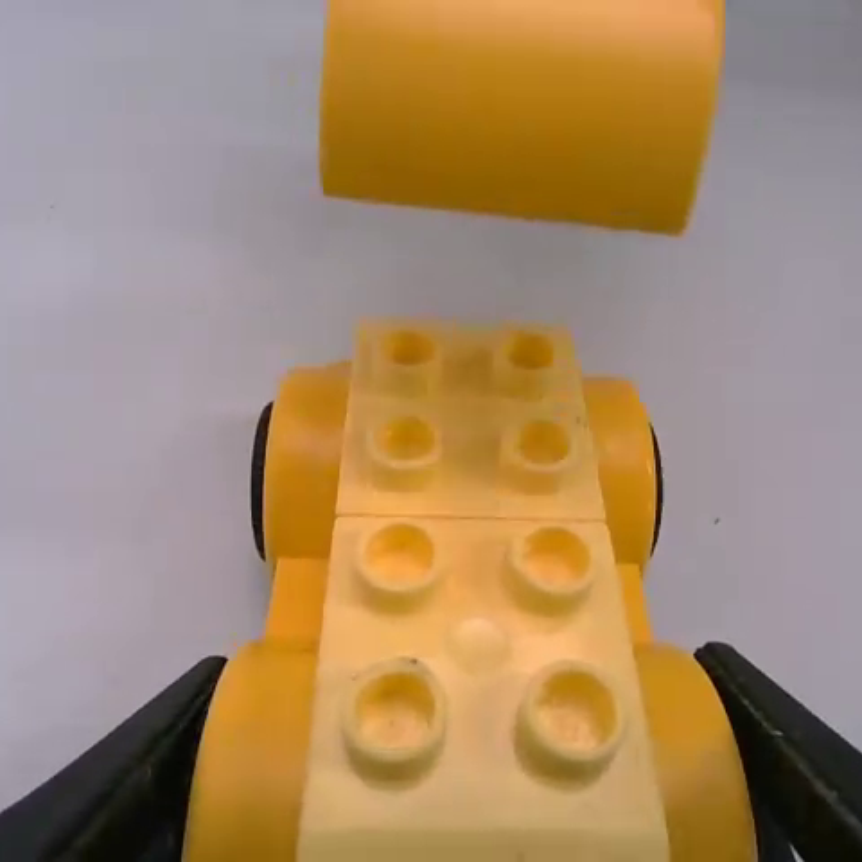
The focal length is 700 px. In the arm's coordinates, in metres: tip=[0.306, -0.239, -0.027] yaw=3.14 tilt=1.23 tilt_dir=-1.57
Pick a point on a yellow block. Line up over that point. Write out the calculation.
Yellow block: pixel (519, 108)
Spot straight below the gripper: (457, 692)
Gap right in the picture ≈ 0.007 m
Gap up in the picture ≈ 0.027 m
Picture right, in the arm's axes = (cos(yaw), sin(yaw)) = (cos(3.14), sin(3.14)) = (-1.000, 0.002)
Picture up, in the arm's axes = (-sin(yaw), cos(yaw)) = (-0.002, -1.000)
Move = gap right * picture right + gap up * picture up = 0.007 * (-1.000, 0.002) + 0.027 * (-0.002, -1.000) = (-0.007, -0.027) m
New position = tip + move = (0.306, -0.239) + (-0.007, -0.027) = (0.299, -0.266) m
Distance to move = sqrt((-0.007)^2 + (-0.027)^2) = 0.028 m
Lined up already (within 0.02 m)? 0.028 >= 0.02, so no
